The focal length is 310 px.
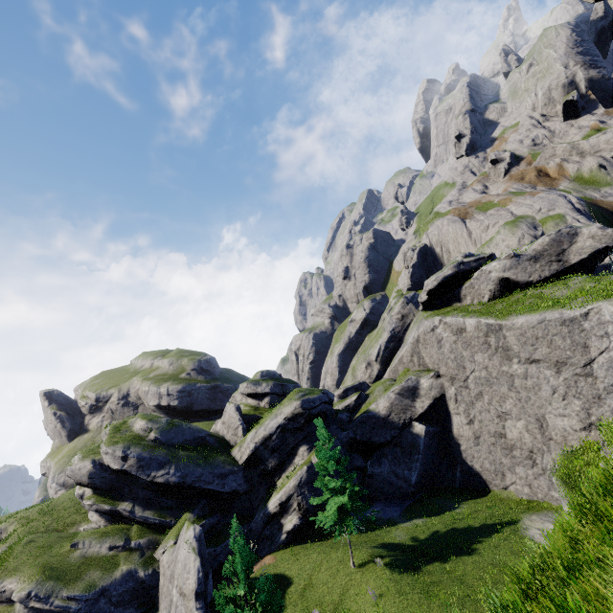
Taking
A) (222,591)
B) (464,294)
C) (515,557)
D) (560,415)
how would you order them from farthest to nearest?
(464,294), (560,415), (515,557), (222,591)

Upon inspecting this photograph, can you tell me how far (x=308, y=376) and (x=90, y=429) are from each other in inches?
1735

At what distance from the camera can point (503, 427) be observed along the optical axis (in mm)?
28562

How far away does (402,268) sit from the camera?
73000 millimetres

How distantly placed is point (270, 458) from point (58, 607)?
1858 cm

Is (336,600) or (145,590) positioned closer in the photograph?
(336,600)

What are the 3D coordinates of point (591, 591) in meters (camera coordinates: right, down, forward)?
(6.13, 6.13, 6.59)

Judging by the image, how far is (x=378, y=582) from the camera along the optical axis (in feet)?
67.8

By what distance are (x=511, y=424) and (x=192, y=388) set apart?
157 feet

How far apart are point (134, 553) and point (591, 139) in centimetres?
9036

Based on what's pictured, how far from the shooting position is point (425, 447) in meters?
33.4

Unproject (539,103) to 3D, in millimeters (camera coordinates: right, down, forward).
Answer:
(56072, -48703, 73688)

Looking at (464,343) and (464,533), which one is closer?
(464,533)

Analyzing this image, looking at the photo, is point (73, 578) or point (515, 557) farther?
point (73, 578)

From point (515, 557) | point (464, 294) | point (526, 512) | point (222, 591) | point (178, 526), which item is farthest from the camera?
point (464, 294)

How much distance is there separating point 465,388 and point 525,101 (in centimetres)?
8786

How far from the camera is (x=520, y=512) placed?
25391 mm

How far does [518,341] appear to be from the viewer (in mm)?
25641

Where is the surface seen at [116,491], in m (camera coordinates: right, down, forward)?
(-19.38, 18.89, 31.23)

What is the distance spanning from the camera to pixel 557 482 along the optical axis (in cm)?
1855

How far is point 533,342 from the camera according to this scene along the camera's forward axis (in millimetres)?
24562

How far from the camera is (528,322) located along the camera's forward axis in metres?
25.0

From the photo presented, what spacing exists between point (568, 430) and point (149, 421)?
38.6 m
